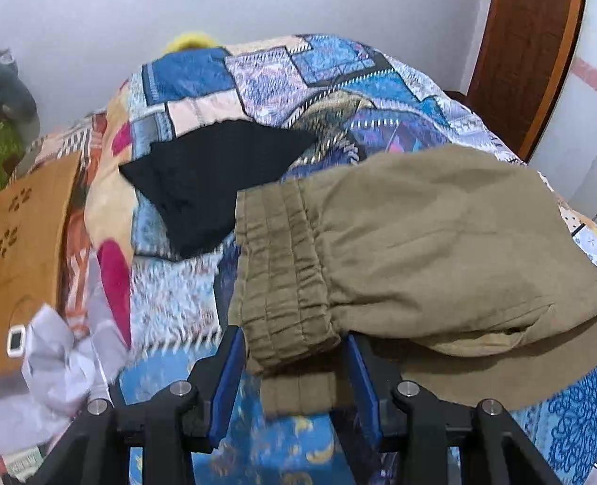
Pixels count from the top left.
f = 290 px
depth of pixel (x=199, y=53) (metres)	0.619
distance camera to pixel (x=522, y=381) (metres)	0.111
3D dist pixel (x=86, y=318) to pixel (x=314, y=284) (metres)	0.375
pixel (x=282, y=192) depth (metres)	0.189
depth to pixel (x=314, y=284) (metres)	0.134
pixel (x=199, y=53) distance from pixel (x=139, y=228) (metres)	0.576
